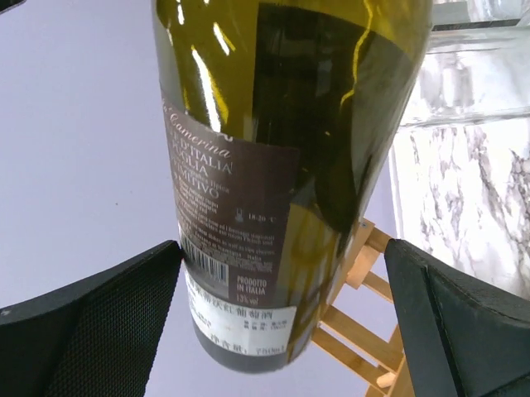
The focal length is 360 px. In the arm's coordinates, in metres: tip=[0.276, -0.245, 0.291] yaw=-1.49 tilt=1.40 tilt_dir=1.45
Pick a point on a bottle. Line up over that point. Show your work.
Bottle: at (288, 72)
Going straight down, the gripper lands: right of the picture
Offset right in the picture ≈ 0.027 m, ignoring height (the point only appears left of the landing spot because of the viewpoint)
Offset up in the picture ≈ 0.082 m
Picture right, in the arm's axes = (cos(yaw), sin(yaw)) = (cos(-1.49), sin(-1.49)) = (0.081, -0.997)
Picture up, in the arm's axes = (-sin(yaw), cos(yaw)) = (0.997, 0.081)
Move = offset right * picture right + offset up * picture up = 0.027 * (0.081, -0.997) + 0.082 * (0.997, 0.081) = (0.084, -0.020) m
Goal = tip + move = (0.276, -0.245) + (0.084, -0.020) = (0.360, -0.265) m
Distance to move = sqrt(0.084^2 + (-0.020)^2) = 0.086 m
Lined up to begin with (within 0.02 m)? 0.086 >= 0.02, so no
